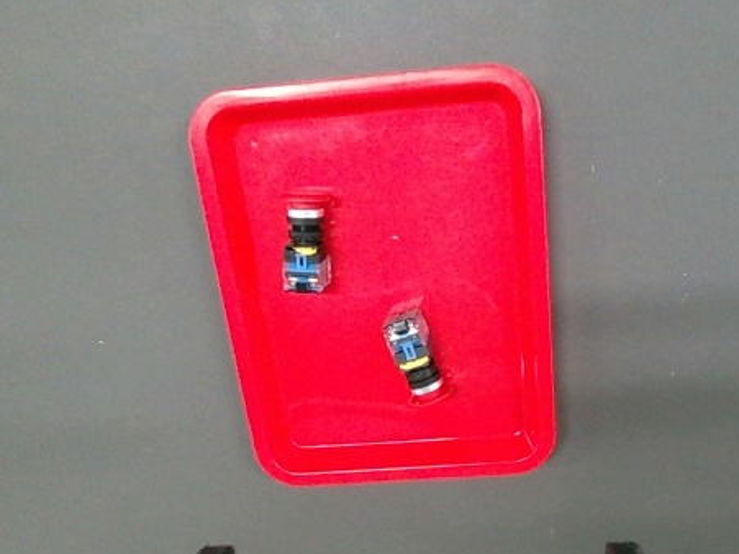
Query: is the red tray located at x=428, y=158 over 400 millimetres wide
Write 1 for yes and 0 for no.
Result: 0
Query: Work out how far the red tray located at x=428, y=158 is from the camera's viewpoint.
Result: About 0.503 metres from the camera.
